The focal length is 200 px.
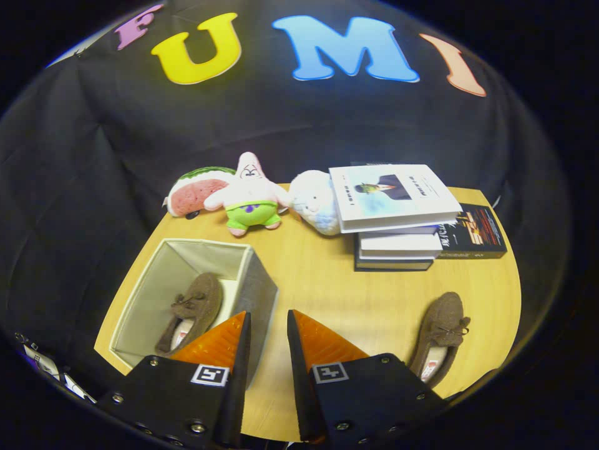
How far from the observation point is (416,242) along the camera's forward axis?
1.146 feet

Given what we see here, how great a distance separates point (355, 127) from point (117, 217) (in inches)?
43.64

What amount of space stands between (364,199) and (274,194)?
0.241m

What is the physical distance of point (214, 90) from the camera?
46.7cm

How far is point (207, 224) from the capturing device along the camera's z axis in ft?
1.908

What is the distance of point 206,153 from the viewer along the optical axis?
647 millimetres

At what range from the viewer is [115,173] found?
2.225ft

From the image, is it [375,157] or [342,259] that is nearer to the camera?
[342,259]

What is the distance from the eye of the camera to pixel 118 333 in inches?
7.34

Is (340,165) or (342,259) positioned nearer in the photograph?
(342,259)

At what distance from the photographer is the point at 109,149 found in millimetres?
615

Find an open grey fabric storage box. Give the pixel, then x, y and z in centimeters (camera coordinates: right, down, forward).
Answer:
(256, 284), at (-6.2, 10.0, 28.3)

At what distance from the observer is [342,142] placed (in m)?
0.571

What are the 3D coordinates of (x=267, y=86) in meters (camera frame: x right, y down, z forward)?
(-0.073, -0.459, 0.457)

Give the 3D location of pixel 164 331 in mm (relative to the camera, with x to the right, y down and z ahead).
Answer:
(-259, 243, 286)

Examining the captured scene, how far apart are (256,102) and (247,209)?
0.379m

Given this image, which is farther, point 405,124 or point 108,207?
point 108,207

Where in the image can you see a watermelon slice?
(195,190)

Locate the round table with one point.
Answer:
(359, 294)

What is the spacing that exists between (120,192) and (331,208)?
3.301 ft
